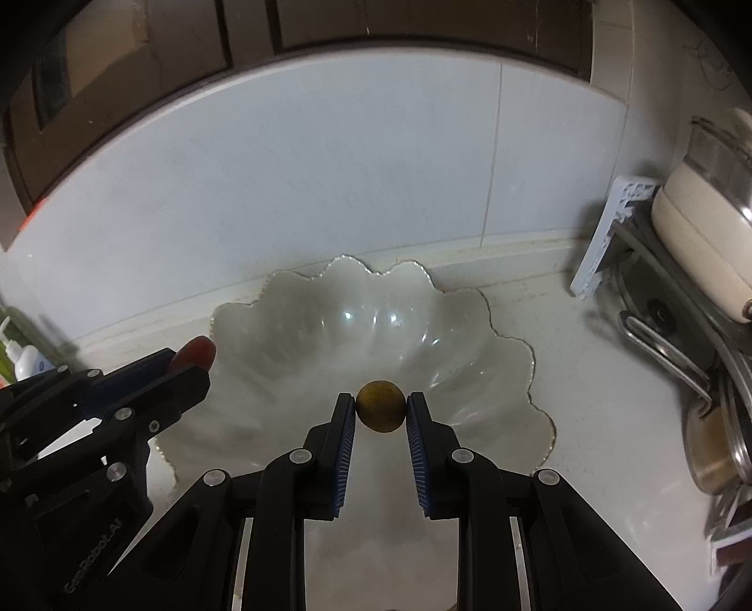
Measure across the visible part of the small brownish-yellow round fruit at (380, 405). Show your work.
Real span: about 2.3 cm
Opposite edges: (369, 382), (393, 430)
Span in pixels = sqrt((393 - 369)^2 + (430 - 382)^2) = 54 px
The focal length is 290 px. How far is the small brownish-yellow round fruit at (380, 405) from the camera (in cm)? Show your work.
Depth = focal length * real span / span in pixels = 290 * 2.3 / 54 = 12.4 cm
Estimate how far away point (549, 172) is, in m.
0.233
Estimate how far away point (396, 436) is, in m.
0.219
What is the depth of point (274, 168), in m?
0.191
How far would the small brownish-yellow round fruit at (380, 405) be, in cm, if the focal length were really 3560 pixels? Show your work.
Depth = focal length * real span / span in pixels = 3560 * 2.3 / 54 = 151.6 cm
